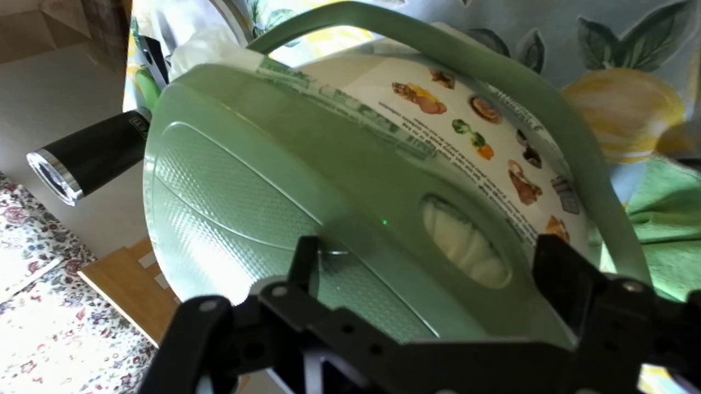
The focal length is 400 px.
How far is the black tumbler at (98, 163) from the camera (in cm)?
58.3
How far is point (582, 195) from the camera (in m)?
0.214
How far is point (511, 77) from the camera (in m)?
0.207
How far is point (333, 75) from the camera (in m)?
0.194
